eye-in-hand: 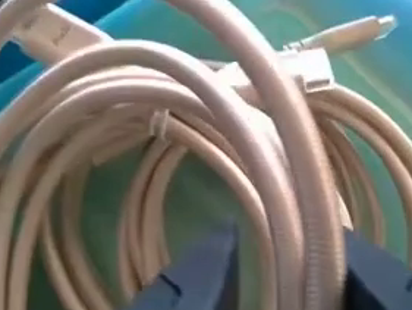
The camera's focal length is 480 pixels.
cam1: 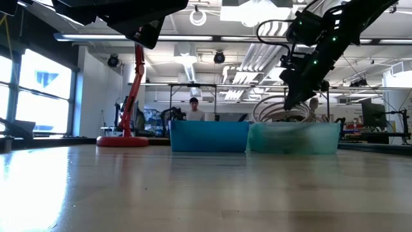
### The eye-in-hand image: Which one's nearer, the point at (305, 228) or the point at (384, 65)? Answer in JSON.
{"value": "point at (305, 228)"}

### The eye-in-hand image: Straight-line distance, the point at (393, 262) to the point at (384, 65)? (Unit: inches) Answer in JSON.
{"value_in": 7.1}

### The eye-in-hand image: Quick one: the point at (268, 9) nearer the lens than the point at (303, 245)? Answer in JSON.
{"value": false}

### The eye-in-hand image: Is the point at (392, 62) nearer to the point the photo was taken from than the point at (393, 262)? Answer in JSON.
{"value": false}

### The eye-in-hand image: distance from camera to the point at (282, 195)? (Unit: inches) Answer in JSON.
{"value_in": 3.2}

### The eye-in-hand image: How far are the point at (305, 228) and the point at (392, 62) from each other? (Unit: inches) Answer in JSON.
{"value_in": 7.1}

